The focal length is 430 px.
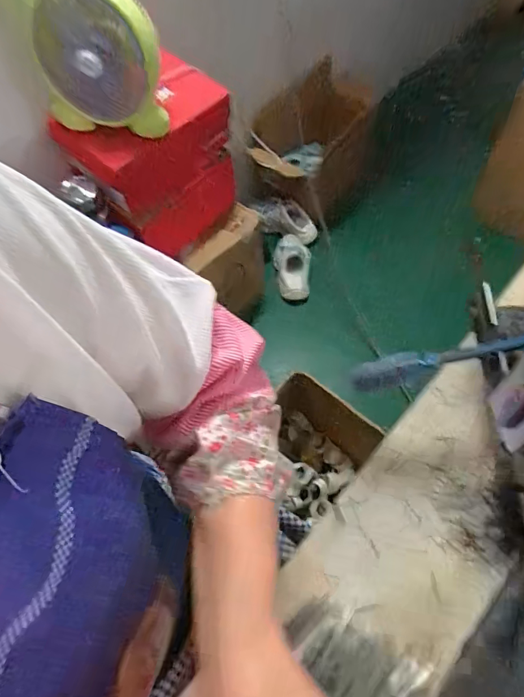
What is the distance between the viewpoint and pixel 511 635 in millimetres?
307

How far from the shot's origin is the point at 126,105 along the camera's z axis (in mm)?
941

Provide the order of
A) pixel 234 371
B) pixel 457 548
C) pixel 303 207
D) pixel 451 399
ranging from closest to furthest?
pixel 234 371 → pixel 457 548 → pixel 451 399 → pixel 303 207

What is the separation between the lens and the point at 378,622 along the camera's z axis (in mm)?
339

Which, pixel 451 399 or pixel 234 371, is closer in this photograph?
pixel 234 371

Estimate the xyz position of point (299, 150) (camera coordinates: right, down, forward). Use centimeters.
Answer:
(12.8, -60.2, 147.5)

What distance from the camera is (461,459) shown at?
1.371 feet

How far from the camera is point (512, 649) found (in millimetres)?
301

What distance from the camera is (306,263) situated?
1.389 metres

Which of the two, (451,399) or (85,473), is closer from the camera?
(85,473)

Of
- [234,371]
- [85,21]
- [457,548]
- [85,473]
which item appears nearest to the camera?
[85,473]

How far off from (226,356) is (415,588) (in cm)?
27.5

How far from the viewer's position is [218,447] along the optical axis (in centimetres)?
26.5

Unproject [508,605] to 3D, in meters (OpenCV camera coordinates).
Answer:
(0.206, 0.216, 0.321)

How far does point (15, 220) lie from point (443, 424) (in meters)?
0.409

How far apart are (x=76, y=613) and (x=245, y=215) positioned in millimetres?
1110

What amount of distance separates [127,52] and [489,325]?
31.83 inches

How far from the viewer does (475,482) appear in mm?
404

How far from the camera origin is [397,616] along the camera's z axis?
1.120 feet

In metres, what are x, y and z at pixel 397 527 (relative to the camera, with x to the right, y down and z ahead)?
(0.133, 0.176, 0.389)

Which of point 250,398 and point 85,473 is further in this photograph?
point 250,398

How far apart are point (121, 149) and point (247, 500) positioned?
0.959 meters

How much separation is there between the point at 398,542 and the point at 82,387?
324mm
